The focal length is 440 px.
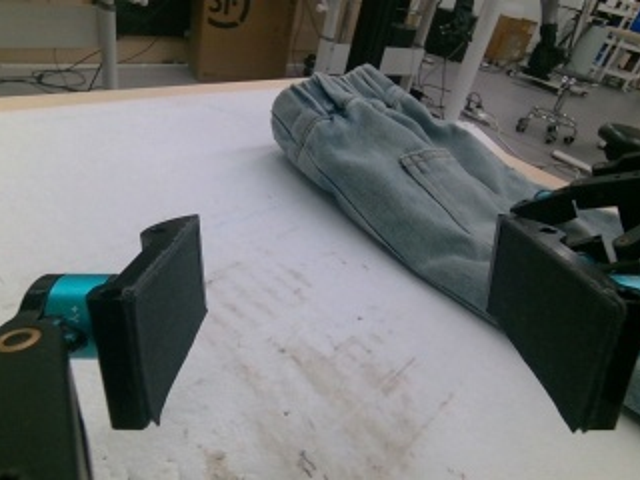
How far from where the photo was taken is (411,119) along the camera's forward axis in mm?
365

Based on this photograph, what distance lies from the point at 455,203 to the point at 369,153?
0.226 ft

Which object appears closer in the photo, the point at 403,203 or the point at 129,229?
the point at 129,229

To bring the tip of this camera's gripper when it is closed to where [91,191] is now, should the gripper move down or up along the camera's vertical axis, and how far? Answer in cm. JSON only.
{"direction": "up", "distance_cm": 3.8}

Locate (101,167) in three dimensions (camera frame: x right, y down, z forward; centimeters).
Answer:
(-14.8, -4.9, 28.9)

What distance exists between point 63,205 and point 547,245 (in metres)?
0.252

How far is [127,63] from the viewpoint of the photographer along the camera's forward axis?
7.841ft

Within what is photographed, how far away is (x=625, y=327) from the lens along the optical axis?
2.79 inches

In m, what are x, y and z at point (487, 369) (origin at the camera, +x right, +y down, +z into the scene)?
(0.083, 0.064, 0.217)

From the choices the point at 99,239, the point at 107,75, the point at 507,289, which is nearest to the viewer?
the point at 507,289

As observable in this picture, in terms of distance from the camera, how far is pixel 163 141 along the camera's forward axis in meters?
0.340

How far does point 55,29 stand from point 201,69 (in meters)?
0.958

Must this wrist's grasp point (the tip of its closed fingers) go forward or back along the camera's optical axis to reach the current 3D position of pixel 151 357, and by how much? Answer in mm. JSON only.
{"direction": "back", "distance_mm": 36}

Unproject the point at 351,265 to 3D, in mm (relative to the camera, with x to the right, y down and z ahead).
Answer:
(18, 15, 261)

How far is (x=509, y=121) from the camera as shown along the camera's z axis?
3.095m

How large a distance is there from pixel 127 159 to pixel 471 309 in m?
0.251

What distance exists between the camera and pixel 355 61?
1412 millimetres

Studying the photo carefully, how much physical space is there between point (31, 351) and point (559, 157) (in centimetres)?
297.2

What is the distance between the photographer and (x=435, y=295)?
0.840 ft

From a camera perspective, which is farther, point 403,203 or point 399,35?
point 399,35

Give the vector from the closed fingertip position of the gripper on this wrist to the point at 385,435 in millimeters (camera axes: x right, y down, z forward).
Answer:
(19, 71, 60)

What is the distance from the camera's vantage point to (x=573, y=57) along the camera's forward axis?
3.660 m

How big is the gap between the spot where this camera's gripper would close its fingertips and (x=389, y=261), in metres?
0.163

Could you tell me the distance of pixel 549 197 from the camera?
29.8 centimetres

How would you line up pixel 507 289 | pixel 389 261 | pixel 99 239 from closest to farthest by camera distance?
pixel 507 289 → pixel 99 239 → pixel 389 261

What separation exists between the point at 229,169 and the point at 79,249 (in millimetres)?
133

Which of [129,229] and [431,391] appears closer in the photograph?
[431,391]
